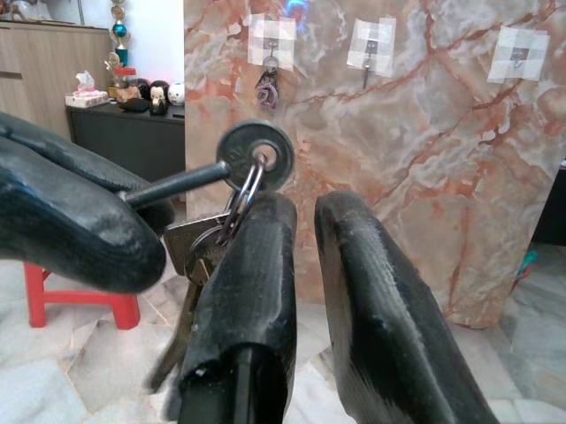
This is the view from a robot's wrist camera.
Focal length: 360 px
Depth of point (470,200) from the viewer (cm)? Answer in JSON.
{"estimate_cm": 88.4}
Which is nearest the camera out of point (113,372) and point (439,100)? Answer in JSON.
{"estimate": "point (439,100)"}
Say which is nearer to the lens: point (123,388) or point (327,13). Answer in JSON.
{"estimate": "point (327,13)"}
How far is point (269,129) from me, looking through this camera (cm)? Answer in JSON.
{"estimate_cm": 12.5}
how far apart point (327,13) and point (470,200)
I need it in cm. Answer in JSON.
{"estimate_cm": 56.2}
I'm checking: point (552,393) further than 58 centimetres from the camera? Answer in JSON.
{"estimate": true}
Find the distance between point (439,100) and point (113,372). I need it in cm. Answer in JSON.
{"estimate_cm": 114.5}
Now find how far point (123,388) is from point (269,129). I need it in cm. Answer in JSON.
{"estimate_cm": 111.5}
